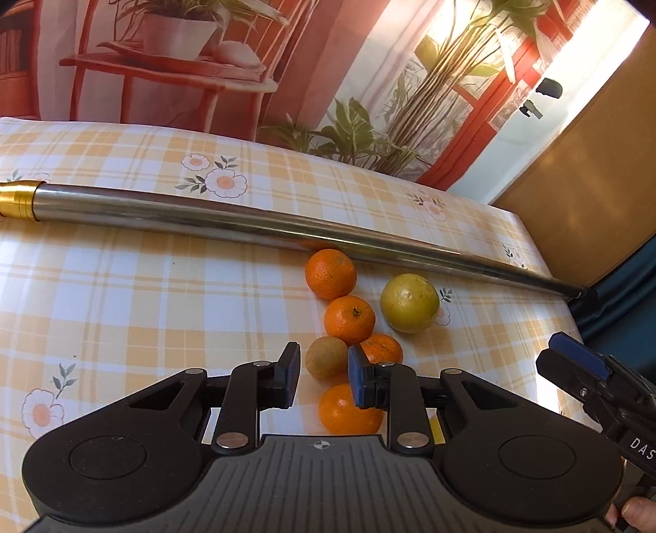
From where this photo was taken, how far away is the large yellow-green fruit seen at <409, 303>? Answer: 0.219 m
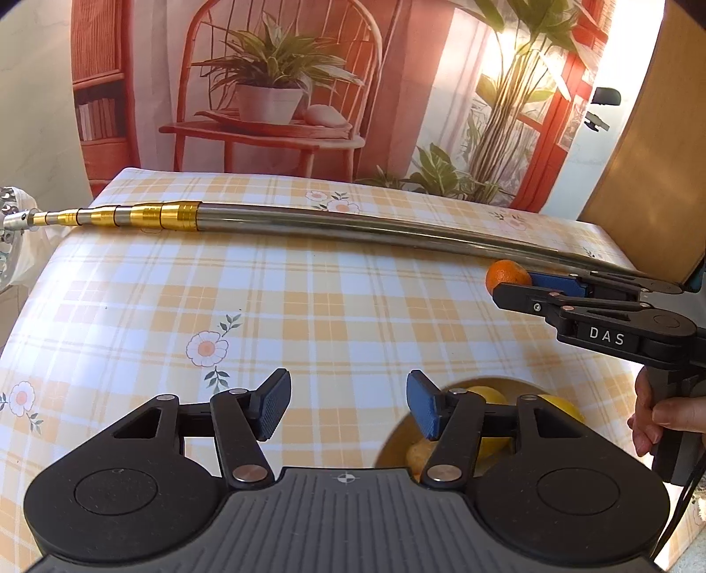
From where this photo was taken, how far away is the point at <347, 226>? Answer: 0.314 m
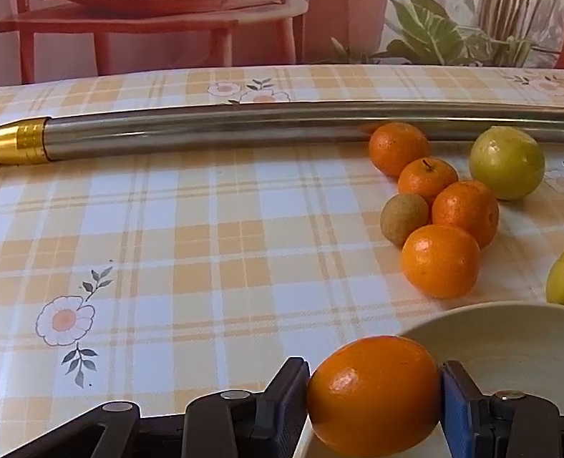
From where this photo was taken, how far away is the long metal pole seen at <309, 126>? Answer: 0.339 m
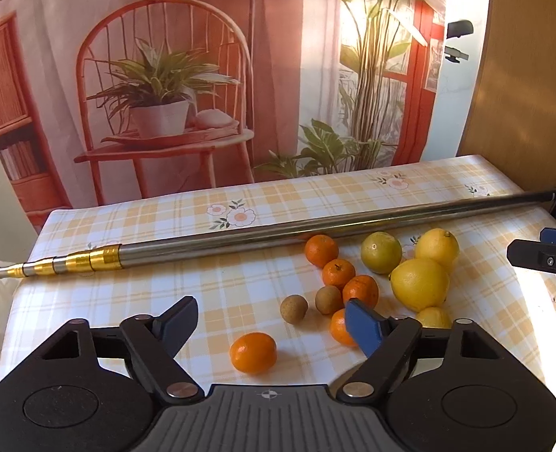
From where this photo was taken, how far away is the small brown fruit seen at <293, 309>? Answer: 0.269 m
